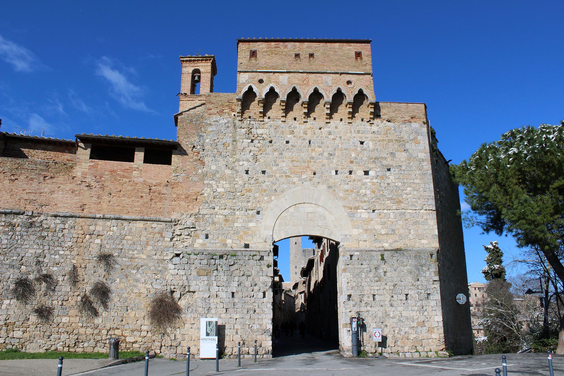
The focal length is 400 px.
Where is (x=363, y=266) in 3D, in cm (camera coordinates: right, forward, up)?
(293, 1439, -282)

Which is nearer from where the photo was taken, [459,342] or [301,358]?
[301,358]

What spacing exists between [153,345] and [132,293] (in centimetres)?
185

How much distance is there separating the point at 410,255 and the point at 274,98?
809 centimetres

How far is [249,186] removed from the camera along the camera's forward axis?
15188 millimetres

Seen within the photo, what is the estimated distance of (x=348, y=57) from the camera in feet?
55.9

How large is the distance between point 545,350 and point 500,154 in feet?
30.2

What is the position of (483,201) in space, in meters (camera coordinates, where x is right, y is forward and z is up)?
(8.42, 16.81, -0.56)

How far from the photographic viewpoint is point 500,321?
96.2 ft

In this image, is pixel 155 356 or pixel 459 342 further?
pixel 459 342

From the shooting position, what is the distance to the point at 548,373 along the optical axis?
9.68m

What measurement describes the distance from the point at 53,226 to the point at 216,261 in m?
5.81

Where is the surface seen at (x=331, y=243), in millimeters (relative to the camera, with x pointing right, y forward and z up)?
(2669, 21734, -2981)

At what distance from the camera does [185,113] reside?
1605 cm

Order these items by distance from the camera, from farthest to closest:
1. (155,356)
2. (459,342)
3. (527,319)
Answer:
(527,319), (459,342), (155,356)

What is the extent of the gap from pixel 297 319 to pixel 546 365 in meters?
51.5

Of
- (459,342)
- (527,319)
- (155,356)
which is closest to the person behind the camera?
(155,356)

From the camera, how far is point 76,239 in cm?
1405

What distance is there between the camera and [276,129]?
1605 centimetres

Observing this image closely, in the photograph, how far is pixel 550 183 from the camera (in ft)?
51.3

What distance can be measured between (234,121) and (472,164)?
1041 cm

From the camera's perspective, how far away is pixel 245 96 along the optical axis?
16.3 m

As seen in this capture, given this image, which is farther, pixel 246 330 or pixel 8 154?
pixel 8 154
